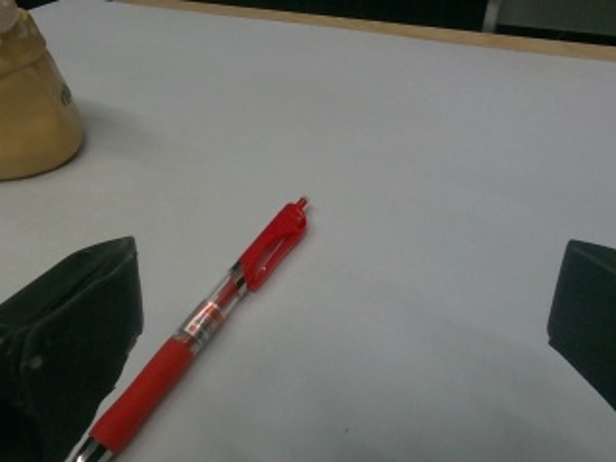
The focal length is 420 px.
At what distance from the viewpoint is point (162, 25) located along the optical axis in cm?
46.5

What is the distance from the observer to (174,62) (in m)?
0.38

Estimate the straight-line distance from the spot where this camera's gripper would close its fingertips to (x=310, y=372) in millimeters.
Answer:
60

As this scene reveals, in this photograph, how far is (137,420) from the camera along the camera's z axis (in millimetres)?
134

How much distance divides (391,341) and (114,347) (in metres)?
0.11

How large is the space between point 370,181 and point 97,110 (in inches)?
8.78

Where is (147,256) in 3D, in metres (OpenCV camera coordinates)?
(-0.076, 0.012, 0.197)

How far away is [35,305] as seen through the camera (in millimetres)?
60

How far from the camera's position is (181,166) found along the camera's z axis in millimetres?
252

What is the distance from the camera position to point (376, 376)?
5.86 inches

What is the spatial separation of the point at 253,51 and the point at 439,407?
349mm

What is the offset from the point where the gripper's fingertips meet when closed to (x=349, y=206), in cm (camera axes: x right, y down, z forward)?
(1.4, -1.9, 10.5)

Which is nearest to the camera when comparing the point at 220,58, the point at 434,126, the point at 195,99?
the point at 434,126

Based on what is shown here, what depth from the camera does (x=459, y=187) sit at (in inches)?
8.83

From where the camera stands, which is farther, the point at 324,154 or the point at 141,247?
the point at 324,154

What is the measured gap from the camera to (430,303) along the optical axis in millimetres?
171

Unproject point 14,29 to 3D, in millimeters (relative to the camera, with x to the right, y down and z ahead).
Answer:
(-153, -105, 214)

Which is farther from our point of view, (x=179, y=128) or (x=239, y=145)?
(x=179, y=128)

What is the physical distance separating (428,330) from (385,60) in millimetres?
266

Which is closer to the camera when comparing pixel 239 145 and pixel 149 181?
pixel 149 181

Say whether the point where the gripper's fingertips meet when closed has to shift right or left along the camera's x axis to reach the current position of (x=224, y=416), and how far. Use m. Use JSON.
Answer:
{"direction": "left", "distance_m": 0.035}

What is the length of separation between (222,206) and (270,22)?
31.0 cm

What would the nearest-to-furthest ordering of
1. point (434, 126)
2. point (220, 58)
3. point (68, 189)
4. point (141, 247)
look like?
point (141, 247)
point (68, 189)
point (434, 126)
point (220, 58)

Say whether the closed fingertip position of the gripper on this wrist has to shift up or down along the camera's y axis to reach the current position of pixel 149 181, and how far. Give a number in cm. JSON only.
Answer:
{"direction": "up", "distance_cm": 3.5}

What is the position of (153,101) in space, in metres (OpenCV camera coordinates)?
(-0.120, -0.101, 0.322)

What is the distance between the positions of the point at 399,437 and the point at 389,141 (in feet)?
0.58

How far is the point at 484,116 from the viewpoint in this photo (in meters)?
0.28
